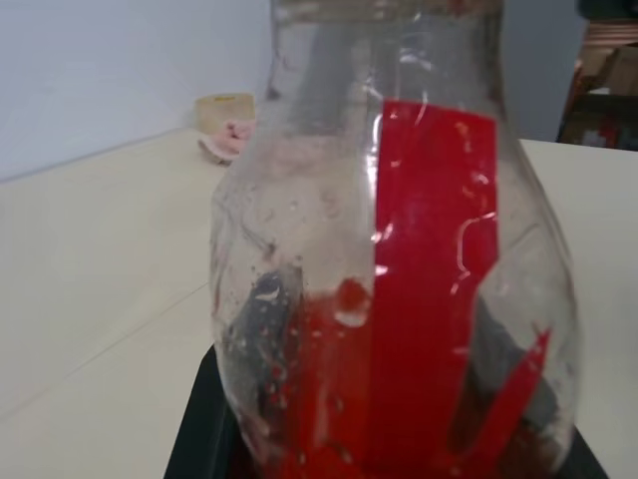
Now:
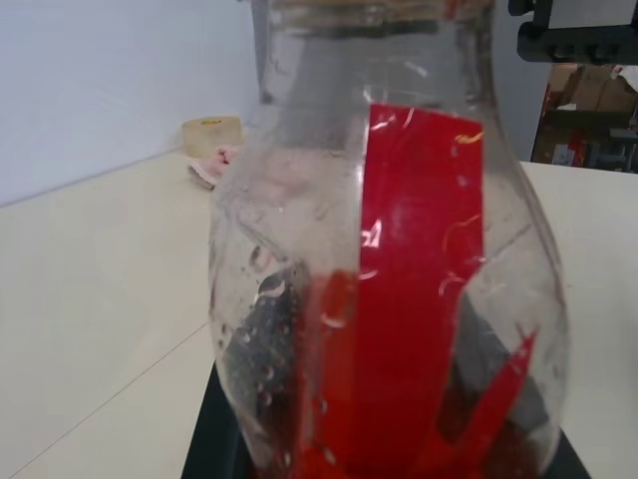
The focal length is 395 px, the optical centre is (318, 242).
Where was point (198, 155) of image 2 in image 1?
[209, 130]
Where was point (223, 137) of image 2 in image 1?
[236, 113]
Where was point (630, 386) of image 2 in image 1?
[633, 366]
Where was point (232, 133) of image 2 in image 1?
[245, 109]
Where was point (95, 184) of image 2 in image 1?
[108, 157]
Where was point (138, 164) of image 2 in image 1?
[151, 139]
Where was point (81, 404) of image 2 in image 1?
[74, 361]
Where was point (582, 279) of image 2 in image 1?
[593, 259]
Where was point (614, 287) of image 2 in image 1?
[627, 268]
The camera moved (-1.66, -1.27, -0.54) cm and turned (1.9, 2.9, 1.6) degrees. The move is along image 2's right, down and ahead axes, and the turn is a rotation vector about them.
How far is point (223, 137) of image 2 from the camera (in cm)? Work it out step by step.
Match in image 1: (236, 113)
Lens distortion: small
Corrected for the turn = (236, 113) rotated by (-1.9, -2.9, -1.6) degrees = (212, 129)
Parallax in x = 212 − 223 = -11 px
Pixels from centre = 212 − 318 = -106 px
Depth = (focal length × move right − pixels from centre × move ahead) ÷ parallax = (395 × (-1.66) − (-106) × (-0.54)) ÷ (-11) = (-655.7 − 57.24) ÷ (-11) = -712.94 ÷ (-11) = 64.8 cm
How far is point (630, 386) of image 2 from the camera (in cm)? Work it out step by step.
Match in image 1: (633, 366)
Lens distortion: small
Corrected for the turn = (633, 366) rotated by (-1.9, -2.9, -1.6) degrees = (608, 367)
Parallax in x = 608 − 630 = -22 px
Pixels from centre = 608 − 318 = 290 px
Depth = (focal length × move right − pixels from centre × move ahead) ÷ parallax = (395 × (-1.66) − 290 × (-0.54)) ÷ (-22) = (-655.7 − (-156.6)) ÷ (-22) = -499.1 ÷ (-22) = 22.7 cm
